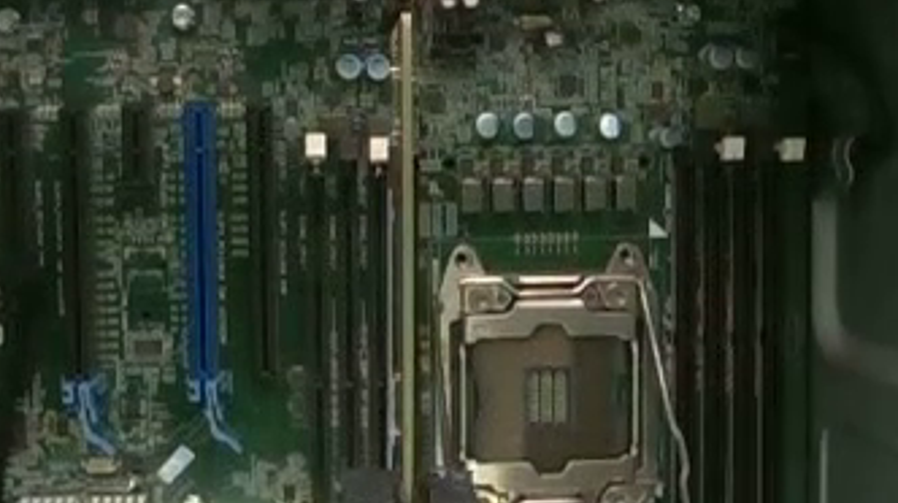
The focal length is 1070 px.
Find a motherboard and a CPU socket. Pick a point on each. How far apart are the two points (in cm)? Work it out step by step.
Motherboard: pixel (223, 250), depth ≈ 35.8 cm
CPU socket: pixel (542, 412), depth ≈ 36.1 cm
Offset across the image ≈ 12.1 cm
Depth offset = 36.1 - 35.8 = 0.3 cm
Distance = √(offset across the image² + depth offset²) = √(12.1² + 0.3²) = 12.1 cm
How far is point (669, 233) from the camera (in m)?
0.364
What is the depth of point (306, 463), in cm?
36.2
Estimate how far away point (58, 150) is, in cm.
35.6
